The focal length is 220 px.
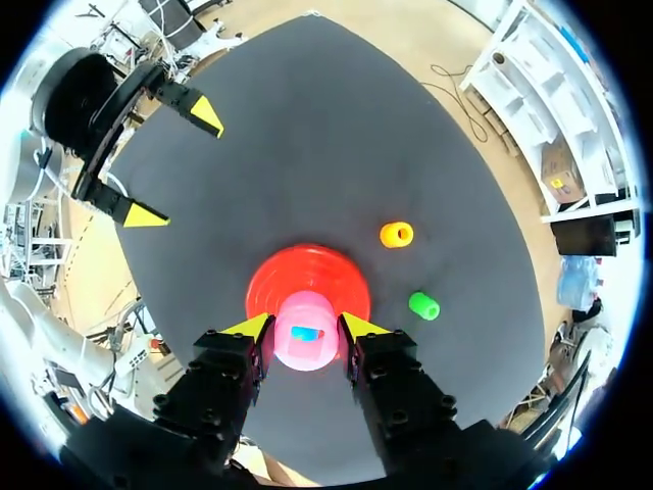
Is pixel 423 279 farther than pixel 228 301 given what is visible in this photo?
No

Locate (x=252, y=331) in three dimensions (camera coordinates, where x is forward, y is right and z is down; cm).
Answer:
(8.5, -2.7, 4.0)

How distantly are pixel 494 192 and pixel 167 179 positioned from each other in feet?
1.893

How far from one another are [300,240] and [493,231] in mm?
314

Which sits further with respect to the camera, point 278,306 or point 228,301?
point 228,301

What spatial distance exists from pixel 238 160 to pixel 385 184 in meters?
0.224

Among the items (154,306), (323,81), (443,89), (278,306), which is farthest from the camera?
(443,89)

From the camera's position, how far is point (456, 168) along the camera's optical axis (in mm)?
273

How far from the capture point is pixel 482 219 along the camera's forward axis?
0.266m

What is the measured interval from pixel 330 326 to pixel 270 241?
21.5 cm

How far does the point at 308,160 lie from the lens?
29.7cm

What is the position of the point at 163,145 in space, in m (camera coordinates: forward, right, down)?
(0.325, -0.299, -0.186)

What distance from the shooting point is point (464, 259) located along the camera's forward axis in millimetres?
269

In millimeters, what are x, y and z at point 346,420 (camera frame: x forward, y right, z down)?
(276, 58, 320)

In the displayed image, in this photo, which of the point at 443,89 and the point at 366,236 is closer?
the point at 366,236

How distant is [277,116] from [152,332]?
1.006 metres

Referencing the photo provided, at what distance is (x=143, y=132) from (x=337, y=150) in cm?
44.3

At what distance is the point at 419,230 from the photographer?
0.279m

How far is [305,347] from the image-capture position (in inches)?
3.76

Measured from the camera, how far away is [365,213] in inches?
11.32

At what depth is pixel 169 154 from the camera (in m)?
0.322

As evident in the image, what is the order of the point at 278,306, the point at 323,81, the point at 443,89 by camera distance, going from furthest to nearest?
1. the point at 443,89
2. the point at 323,81
3. the point at 278,306

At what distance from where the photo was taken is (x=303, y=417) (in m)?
0.284
